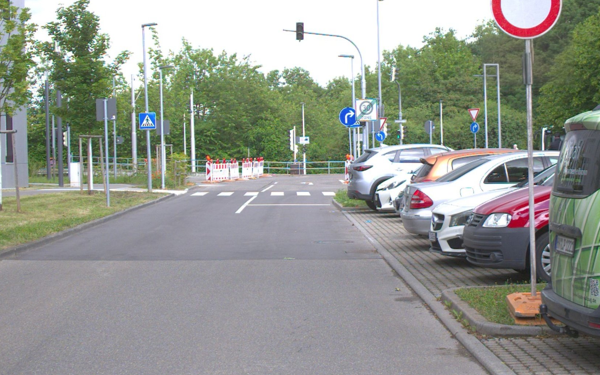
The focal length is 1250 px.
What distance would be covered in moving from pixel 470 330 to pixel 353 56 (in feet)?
115

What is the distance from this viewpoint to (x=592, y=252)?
8254 millimetres

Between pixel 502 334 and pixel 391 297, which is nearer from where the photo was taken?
pixel 502 334

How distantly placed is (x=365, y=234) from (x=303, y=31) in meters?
20.2

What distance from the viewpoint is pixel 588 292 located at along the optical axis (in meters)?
8.39

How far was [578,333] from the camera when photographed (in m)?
8.48

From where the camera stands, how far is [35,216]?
88.2 ft

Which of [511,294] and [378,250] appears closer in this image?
[511,294]

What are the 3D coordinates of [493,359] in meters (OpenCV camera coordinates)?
(1.45, 1.28, 9.44)

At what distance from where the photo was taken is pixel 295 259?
724 inches

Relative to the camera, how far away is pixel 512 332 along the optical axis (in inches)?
405

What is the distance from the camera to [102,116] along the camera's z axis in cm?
4033

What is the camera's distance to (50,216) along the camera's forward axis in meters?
27.9

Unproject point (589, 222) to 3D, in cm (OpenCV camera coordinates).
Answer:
(192, 23, 831)

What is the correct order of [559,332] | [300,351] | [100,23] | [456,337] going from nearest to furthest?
[559,332] < [300,351] < [456,337] < [100,23]

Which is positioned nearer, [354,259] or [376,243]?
[354,259]

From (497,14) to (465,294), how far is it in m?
3.55

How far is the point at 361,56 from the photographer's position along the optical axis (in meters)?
45.5

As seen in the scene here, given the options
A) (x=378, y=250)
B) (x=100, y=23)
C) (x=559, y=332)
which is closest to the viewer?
(x=559, y=332)

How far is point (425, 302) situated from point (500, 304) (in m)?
1.66

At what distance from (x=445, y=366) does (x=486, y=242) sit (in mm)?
4381

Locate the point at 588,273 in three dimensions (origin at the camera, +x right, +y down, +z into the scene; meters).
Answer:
(1.93, 0.57, 8.41)

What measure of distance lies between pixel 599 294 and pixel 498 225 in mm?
5480
